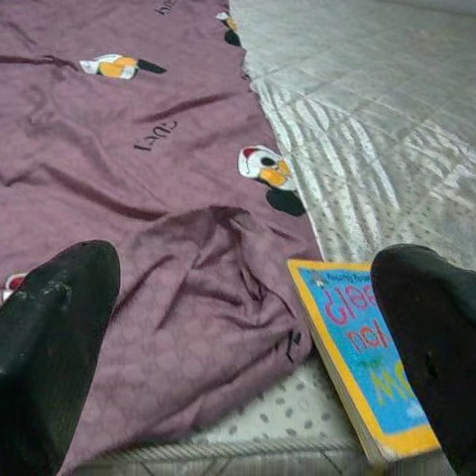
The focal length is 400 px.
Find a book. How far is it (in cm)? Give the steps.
Location: (369, 371)
Edge pixels: (326, 263), (402, 457)
Apparent size = sqrt((402 - 326)**2 + (457 - 263)**2) = 208 px
Real size ~ 18.4 cm
Depth = focal length * real size / apparent size = 400 * 18.4 / 208 = 35.4 cm
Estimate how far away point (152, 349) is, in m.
0.30
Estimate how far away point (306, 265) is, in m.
0.40
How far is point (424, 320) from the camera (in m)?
0.08
